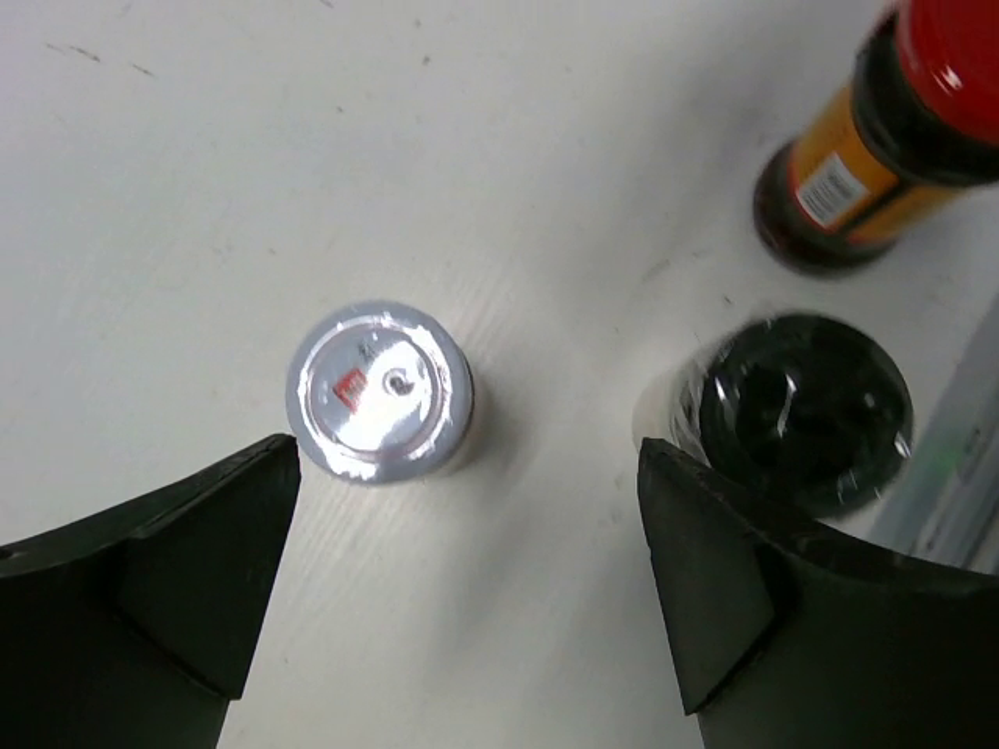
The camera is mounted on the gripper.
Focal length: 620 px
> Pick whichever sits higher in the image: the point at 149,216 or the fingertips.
In the image, the point at 149,216 appears higher than the fingertips.
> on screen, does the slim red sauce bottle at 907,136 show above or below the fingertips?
The slim red sauce bottle at 907,136 appears above the fingertips in the photo.
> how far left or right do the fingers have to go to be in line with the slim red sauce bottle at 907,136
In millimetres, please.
Best guess: 129 mm to the right.
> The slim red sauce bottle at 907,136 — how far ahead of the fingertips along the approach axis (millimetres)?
Estimated 89 mm.
